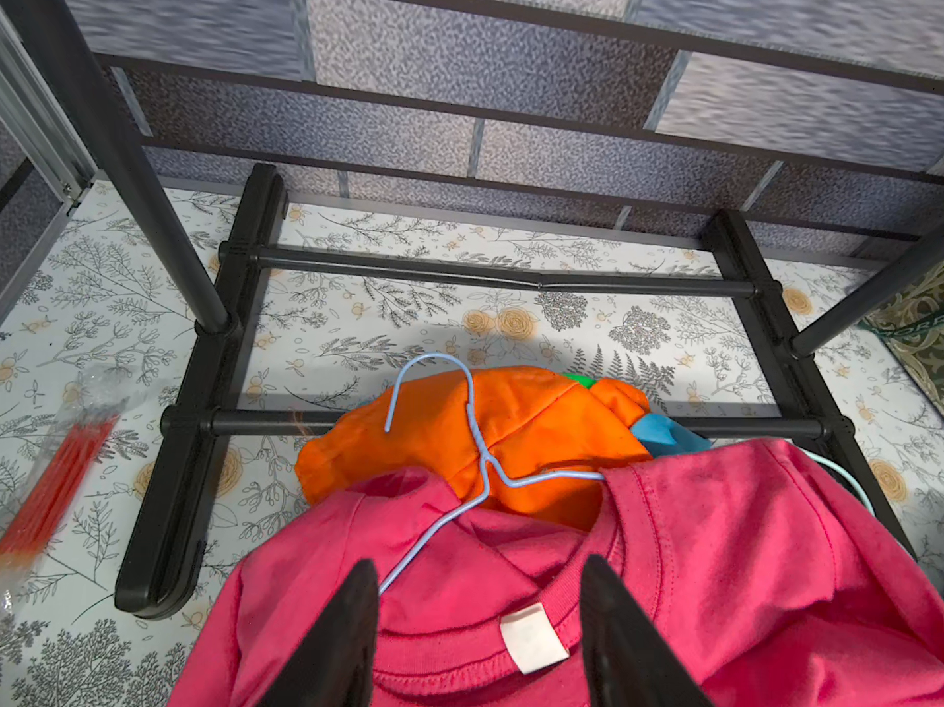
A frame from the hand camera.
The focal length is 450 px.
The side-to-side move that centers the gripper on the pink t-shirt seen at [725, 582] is 0.13 metres to the right.
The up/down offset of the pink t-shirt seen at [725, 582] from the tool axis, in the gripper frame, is 0.14 metres down.
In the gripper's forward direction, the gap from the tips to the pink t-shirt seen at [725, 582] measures 0.09 metres.
